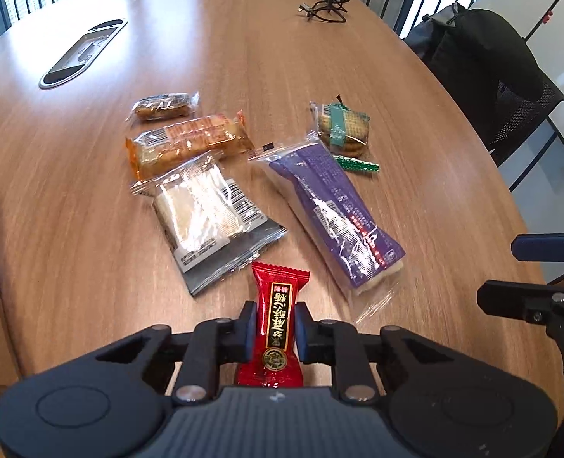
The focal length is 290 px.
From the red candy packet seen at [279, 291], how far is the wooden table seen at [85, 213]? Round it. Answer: 16 centimeters
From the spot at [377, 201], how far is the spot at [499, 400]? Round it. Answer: 20 centimeters
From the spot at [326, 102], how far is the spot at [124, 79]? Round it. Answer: 24 centimeters
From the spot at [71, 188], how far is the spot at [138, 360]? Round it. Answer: 20 centimeters
